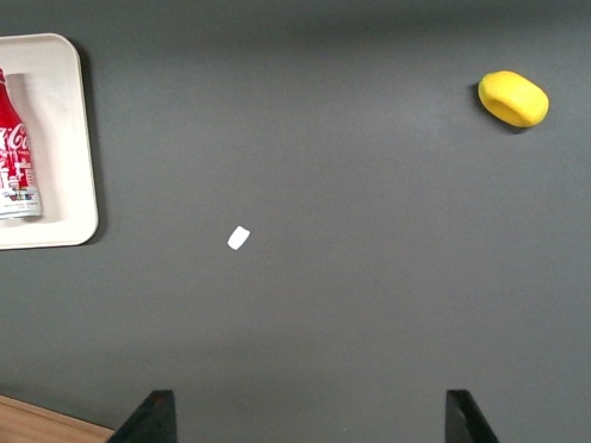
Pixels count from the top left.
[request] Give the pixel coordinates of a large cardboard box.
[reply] Not found.
[request] Need depth of point 209,180 from the camera. A rough figure will do. Don't use digits.
[reply] Sixty-one centimetres.
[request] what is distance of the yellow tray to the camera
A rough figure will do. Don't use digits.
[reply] No yellow tray in view.
[request] distance from point 196,23 to point 353,110? A rough figure will do. Don't use digits.
[reply] Twenty-three centimetres.
[request] Can the camera see the tray right now? True or false?
[reply] True.
